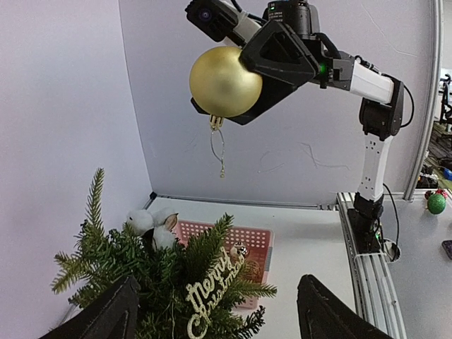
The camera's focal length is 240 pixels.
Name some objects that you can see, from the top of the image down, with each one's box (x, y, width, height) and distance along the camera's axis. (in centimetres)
1. green christmas tree: [52, 169, 225, 170]; 19.0 cm
2. white cotton ball: [152, 207, 24, 20]; 30.7 cm
3. white cotton ball: [126, 210, 28, 26]; 26.2 cm
4. pink plastic basket: [174, 220, 99, 89]; 64.1 cm
5. white cotton ball: [153, 227, 23, 22]; 27.2 cm
6. gold merry christmas sign: [186, 247, 58, 92]; 21.4 cm

